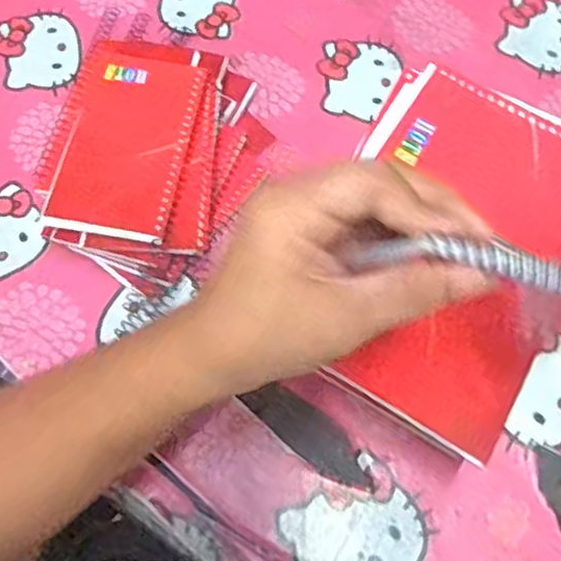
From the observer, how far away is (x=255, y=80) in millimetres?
558

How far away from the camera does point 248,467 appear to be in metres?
0.47

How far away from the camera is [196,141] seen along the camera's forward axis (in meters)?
0.47

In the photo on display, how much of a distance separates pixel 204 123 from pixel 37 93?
17.1 centimetres

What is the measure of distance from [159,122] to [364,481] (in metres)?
0.27

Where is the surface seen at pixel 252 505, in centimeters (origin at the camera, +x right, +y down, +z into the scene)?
(-1.8, 13.2, 45.8)

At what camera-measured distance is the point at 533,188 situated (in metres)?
0.38

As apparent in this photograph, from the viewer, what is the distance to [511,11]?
1.937 ft

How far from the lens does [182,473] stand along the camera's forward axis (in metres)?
0.46

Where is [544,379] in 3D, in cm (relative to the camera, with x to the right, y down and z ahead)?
(17.4, 6.1, 48.6)

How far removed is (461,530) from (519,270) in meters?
0.24

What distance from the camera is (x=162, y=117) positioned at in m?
0.47

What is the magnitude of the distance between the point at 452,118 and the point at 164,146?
18.9cm

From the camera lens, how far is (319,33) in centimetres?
57.8

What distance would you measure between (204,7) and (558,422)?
0.42m

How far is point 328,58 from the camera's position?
57.1 centimetres

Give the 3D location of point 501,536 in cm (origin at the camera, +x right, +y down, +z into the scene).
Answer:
(13.1, 14.7, 45.7)

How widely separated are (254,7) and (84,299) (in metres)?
0.29
